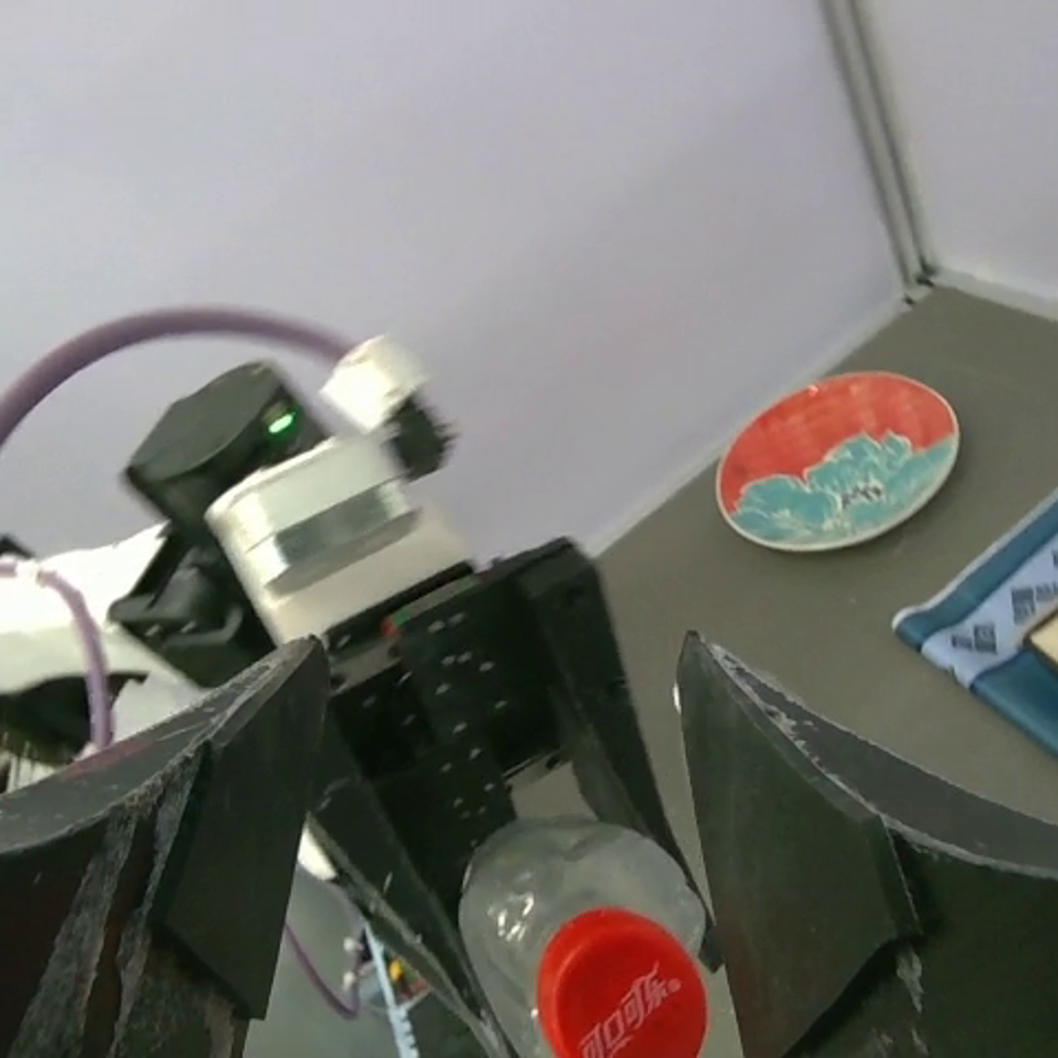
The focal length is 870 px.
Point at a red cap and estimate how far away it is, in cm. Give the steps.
Pixel: (620, 986)
Edges: (538, 983), (702, 983)
Size in the image = 702 − 538 = 164 px
Physical size ≈ 3.0 cm
Depth = focal length × physical size ÷ size in the image = 870 × 3.0 ÷ 164 = 15.9 cm
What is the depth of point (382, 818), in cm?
23.4
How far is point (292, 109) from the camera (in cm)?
66.9
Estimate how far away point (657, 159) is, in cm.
80.0
